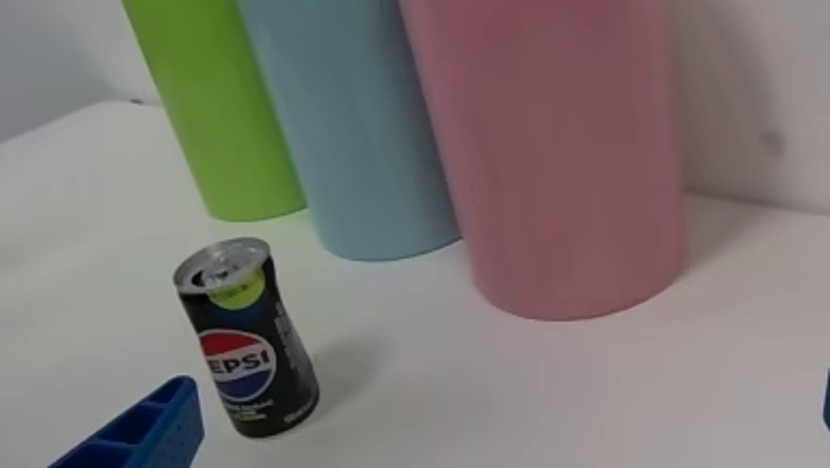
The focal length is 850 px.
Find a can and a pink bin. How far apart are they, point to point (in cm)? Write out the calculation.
Can: pixel (249, 337), depth ~ 44.7 cm
Pink bin: pixel (550, 104), depth ~ 46.3 cm
Difference in the image plane ~ 20.2 cm
Depth difference = 46.3 - 44.7 = 1.6 cm
Distance = sqrt(difference in the image plane**2 + depth difference**2) = sqrt(20.2**2 + 1.6**2) = 20.3 cm
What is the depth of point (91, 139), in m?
1.028
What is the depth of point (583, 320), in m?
0.522
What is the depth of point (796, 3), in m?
0.533
